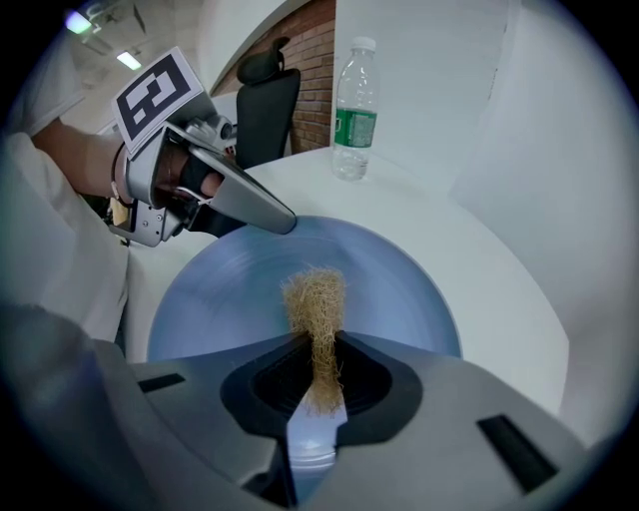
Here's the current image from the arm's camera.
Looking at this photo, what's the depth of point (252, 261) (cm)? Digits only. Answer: 14.4
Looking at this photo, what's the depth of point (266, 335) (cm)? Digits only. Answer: 11.6
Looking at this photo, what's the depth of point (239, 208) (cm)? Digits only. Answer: 10.2
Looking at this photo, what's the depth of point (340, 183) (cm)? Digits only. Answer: 25.3
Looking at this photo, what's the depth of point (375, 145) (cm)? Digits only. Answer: 32.8
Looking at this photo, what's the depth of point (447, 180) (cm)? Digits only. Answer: 23.9
